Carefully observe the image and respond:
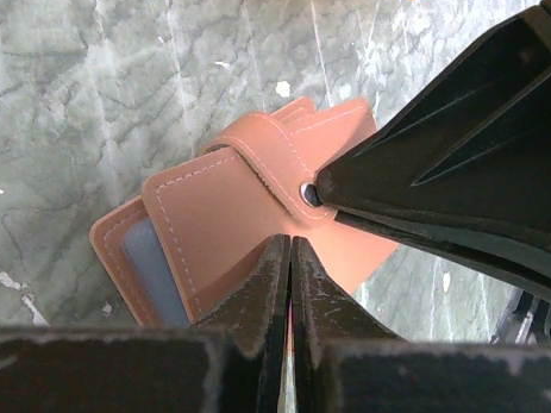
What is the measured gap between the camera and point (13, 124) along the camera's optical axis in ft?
0.395

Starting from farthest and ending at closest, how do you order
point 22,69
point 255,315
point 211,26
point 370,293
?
point 370,293 → point 211,26 → point 22,69 → point 255,315

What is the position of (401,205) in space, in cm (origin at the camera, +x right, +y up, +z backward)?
(3.5, 0.0, -12.9)

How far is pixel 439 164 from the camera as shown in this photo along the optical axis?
0.124 metres

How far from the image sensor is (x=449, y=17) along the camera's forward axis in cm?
28.7

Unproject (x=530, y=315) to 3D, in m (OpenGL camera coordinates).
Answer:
(0.201, -0.087, -0.361)

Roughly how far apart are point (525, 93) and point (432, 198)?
1.36 inches

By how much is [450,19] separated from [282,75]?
0.164 m

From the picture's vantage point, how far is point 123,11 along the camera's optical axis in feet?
0.461

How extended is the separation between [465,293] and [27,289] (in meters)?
0.251

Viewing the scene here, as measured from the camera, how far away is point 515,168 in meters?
0.113

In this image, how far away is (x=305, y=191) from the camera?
154mm

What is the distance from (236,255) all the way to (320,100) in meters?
0.091

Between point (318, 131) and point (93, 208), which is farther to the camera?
point (318, 131)

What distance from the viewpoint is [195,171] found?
13.3cm

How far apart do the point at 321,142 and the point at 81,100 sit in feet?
0.256

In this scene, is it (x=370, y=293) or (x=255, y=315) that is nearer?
(x=255, y=315)

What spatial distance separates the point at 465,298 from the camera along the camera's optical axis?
0.290 metres

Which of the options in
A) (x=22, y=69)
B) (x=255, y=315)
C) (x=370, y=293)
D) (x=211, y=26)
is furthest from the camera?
(x=370, y=293)

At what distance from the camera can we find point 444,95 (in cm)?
13.2

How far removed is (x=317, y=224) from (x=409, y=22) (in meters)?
0.159

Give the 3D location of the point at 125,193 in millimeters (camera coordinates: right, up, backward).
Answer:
(-45, 4, -141)

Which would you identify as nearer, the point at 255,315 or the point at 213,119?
the point at 255,315
